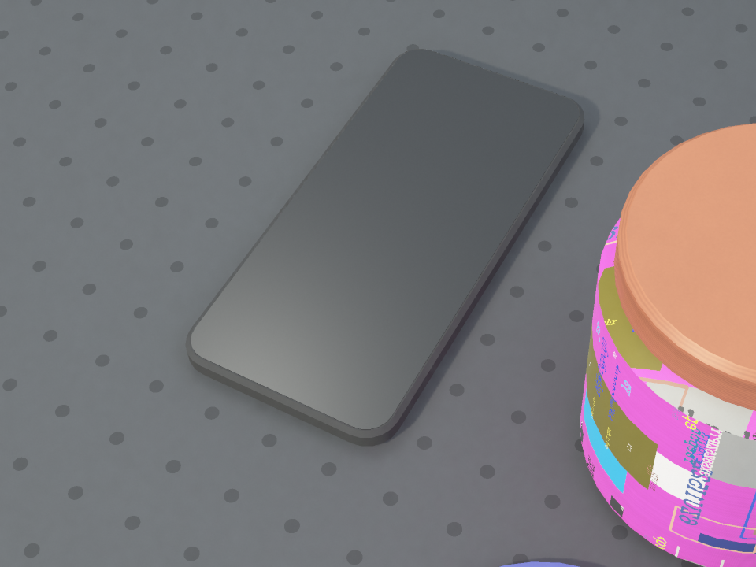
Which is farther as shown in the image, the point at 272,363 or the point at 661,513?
the point at 272,363

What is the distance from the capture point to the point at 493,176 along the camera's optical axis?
457 millimetres

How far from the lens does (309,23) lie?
1.704ft

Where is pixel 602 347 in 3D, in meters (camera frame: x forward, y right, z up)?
(0.343, 0.057, -0.016)

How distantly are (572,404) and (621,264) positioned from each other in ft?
0.317

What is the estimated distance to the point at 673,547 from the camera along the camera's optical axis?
1.215ft

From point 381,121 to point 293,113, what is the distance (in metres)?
0.036

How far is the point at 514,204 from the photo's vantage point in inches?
17.67

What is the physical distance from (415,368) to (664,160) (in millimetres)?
110

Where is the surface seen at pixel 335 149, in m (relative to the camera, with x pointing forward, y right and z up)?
(0.468, -0.015, 0.047)

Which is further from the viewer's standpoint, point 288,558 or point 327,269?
point 327,269

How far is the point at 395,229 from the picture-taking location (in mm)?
445

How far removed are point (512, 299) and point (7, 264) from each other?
6.73 inches

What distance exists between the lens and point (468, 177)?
17.99 inches

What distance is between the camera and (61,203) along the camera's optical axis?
472mm

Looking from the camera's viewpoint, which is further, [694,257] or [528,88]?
[528,88]

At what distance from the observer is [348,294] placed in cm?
43.0
